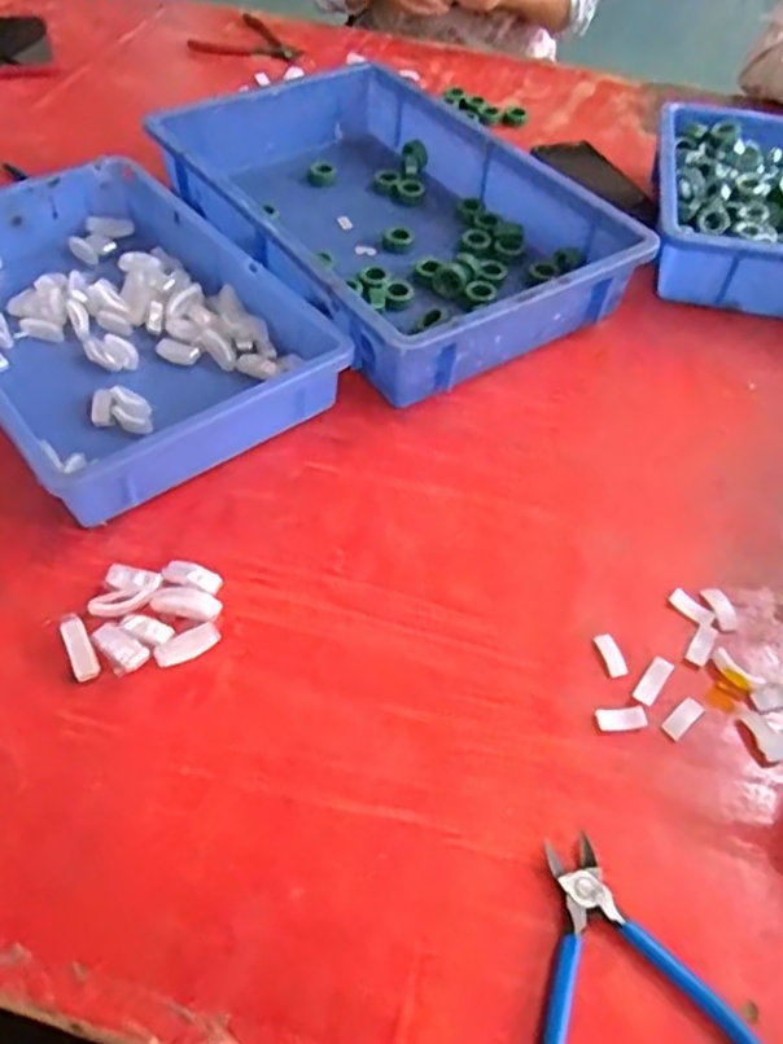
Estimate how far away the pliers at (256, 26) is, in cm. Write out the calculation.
Edges: (187, 41), (302, 53)
True size across the line of sight: about 15.8 cm
Size in pixels = sqrt((302 - 187)^2 + (53 - 41)^2) = 116 px
Focal length: about 820 px
Depth = focal length * true size / size in pixels = 820 * 15.8 / 116 = 111.7 cm
